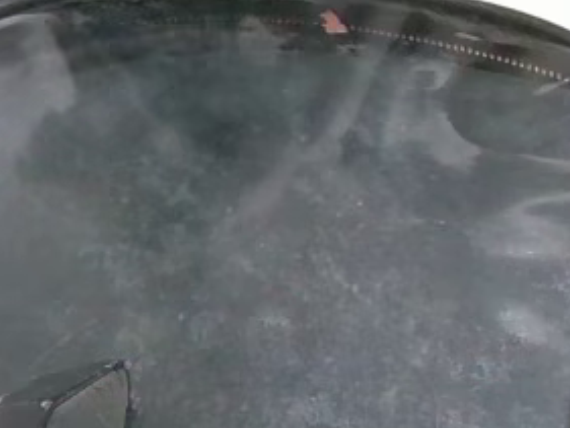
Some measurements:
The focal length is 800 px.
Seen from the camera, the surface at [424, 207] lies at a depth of 13.3 centimeters.
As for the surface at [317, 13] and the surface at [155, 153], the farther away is the surface at [317, 13].
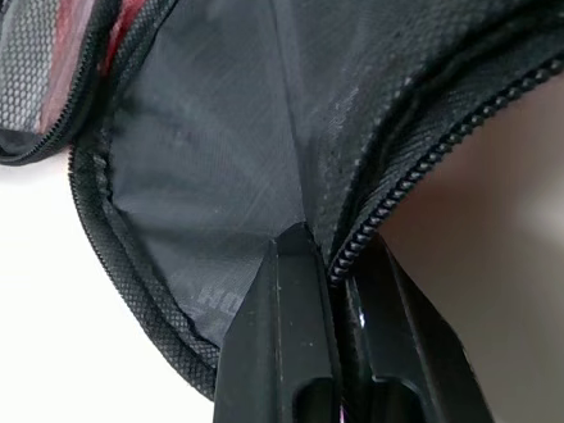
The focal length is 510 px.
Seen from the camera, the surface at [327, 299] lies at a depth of 6.9 centimeters.
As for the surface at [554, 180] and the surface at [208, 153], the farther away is the surface at [208, 153].
